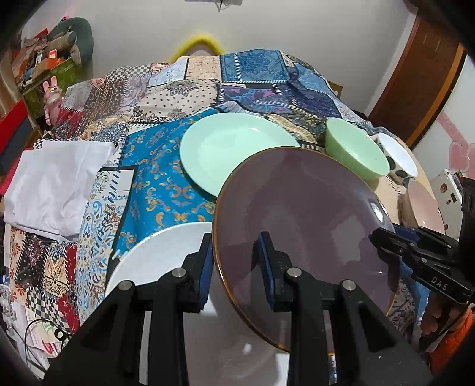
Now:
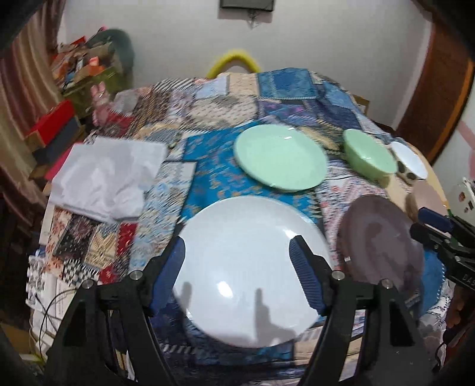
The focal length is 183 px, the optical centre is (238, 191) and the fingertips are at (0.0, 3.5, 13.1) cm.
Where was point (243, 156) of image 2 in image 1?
[190, 159]
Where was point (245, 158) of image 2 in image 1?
[193, 161]
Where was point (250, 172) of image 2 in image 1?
[200, 182]
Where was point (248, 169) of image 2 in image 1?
[197, 178]
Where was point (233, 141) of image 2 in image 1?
[180, 137]
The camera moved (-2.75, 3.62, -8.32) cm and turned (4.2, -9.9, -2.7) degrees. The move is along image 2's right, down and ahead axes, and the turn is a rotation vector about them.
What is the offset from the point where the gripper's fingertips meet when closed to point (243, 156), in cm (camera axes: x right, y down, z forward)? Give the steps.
Same point in image 1: (190, 159)
Lens distortion: small
Corrected for the turn = (190, 159) rotated by (-4.2, 9.9, 2.7) degrees = (224, 172)
Shift in x = 224 - 243 = -19 px
Pixels from centre = 224 - 238 = -14 px
Depth = (focal length × move right - pixels from centre × move ahead) / shift = (183 × (-2.75) - (-14) × (-8.32)) / (-19) = (-503.25 - 116.48) / (-19) = -619.73 / (-19) = 32.6 cm
Right of the camera = (x - centre x) × depth / focal length = (243 - 238) × 32.6 / 183 = 0.9 cm
Down from the camera = (y - centre y) × depth / focal length = (156 - 191) × 32.6 / 183 = -6.2 cm
Offset = (right, down, depth) - fingertips = (0.9, -6.2, 32.6) - (0.0, 3.5, 13.1) = (0.9, -9.7, 19.5) cm
Between the fingers? no
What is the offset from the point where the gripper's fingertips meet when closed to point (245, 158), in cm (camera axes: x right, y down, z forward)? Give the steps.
Same point in image 1: (193, 161)
Lens distortion: small
Corrected for the turn = (193, 161) rotated by (-4.2, 9.9, 2.7) degrees = (227, 174)
Shift in x = 227 - 245 = -18 px
Pixels from centre = 227 - 238 = -11 px
Depth = (focal length × move right - pixels from centre × move ahead) / shift = (183 × (-2.75) - (-11) × (-8.32)) / (-18) = (-503.25 - 91.52) / (-18) = -594.77 / (-18) = 33.0 cm
Right of the camera ≈ 1.2 cm
Down from the camera ≈ -6.1 cm
Offset = (right, down, depth) - fingertips = (1.2, -6.1, 33.0) - (0.0, 3.5, 13.1) = (1.2, -9.6, 19.9) cm
Between the fingers? no
